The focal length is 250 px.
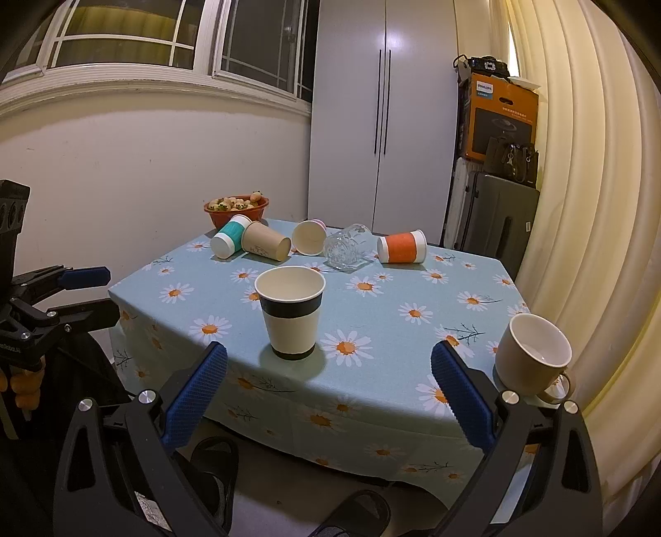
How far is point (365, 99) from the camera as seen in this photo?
140.2 cm

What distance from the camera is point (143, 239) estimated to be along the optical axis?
68.1 cm

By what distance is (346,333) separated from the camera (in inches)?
12.99

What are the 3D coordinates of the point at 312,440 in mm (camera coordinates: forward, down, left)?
(312, 241, 22)

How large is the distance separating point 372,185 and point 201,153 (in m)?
1.18

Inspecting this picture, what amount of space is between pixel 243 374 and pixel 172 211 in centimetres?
76.6

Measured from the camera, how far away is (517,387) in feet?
0.69

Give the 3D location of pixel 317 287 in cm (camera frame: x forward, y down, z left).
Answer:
(26.8, 1.4, 1.0)

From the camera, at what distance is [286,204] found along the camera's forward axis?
5.388 ft

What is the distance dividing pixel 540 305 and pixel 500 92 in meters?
1.15

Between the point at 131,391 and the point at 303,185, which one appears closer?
the point at 131,391

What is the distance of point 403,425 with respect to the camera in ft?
0.75

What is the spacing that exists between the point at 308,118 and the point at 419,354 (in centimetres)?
181.7

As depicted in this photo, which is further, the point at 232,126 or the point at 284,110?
the point at 284,110

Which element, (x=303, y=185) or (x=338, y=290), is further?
(x=303, y=185)

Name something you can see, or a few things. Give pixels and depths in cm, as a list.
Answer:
- orange cup (403, 247): 49.2 cm
- tumbler (345, 247): 47.5 cm

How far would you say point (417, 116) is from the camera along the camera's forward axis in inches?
53.16

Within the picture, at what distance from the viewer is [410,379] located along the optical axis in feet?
0.85
